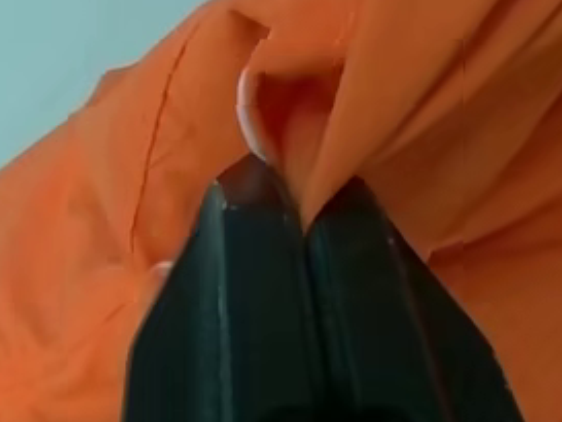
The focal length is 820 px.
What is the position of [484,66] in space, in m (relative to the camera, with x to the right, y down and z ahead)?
(0.021, -0.015, 0.085)

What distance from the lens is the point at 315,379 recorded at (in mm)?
66

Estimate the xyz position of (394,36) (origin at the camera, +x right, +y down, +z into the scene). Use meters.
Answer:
(0.011, -0.017, 0.077)

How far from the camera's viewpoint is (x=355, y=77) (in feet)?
0.253

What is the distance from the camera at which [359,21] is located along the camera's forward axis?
0.077m

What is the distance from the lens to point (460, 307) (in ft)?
0.248

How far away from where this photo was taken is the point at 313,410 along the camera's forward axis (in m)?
0.063

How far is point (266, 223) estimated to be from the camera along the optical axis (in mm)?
75

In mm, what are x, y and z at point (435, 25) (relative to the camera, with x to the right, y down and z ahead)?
(15, -18, 79)

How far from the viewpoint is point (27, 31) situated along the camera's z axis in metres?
0.277

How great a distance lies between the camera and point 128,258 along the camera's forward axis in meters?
0.128

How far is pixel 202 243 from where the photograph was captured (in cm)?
7.7

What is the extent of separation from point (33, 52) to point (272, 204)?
0.221 metres
